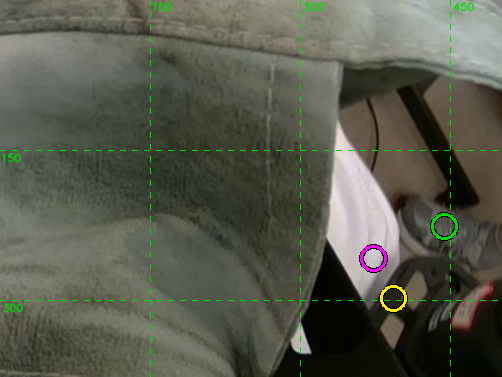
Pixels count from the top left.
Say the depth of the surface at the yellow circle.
Maybe 2 feet.
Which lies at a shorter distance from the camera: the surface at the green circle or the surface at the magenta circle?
The surface at the magenta circle.
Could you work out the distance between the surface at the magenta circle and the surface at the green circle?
approx 3 feet
